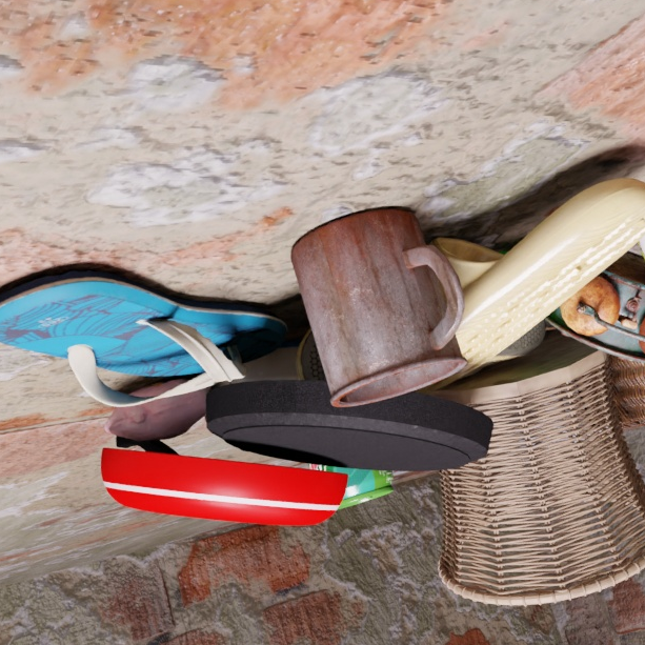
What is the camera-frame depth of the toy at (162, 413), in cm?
85.4
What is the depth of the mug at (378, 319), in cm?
60.9
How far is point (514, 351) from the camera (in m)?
0.789
